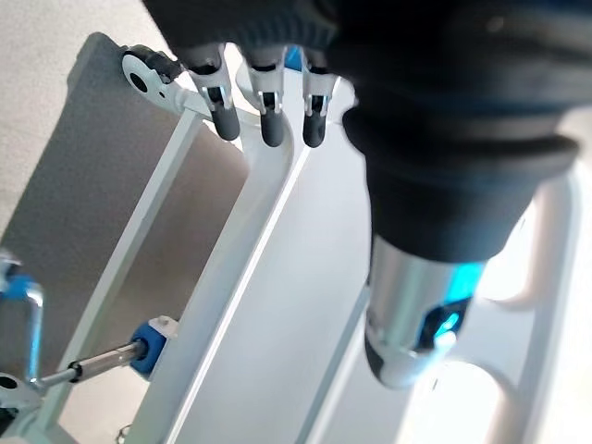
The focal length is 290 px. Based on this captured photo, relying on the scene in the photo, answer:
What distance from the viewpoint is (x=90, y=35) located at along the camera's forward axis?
18.72 inches

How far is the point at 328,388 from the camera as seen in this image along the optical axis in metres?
0.25

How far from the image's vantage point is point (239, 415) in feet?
0.85

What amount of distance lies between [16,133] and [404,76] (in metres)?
0.61

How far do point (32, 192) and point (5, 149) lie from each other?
0.07 metres

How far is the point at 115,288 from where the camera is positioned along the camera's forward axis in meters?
0.51

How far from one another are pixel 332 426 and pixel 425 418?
0.08m

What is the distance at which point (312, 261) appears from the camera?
27.5 cm

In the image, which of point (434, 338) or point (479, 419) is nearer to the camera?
point (434, 338)

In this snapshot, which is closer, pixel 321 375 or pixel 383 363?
pixel 383 363

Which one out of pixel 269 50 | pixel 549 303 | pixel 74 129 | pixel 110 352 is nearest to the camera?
pixel 269 50

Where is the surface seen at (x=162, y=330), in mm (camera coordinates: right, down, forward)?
(-170, 113, 350)

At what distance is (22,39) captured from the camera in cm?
41.3

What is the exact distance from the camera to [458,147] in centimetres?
5.3

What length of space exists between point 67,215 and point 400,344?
0.64 meters

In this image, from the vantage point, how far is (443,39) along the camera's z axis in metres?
0.05

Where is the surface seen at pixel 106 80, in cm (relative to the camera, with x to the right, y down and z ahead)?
(-34.8, -28.0, 51.4)
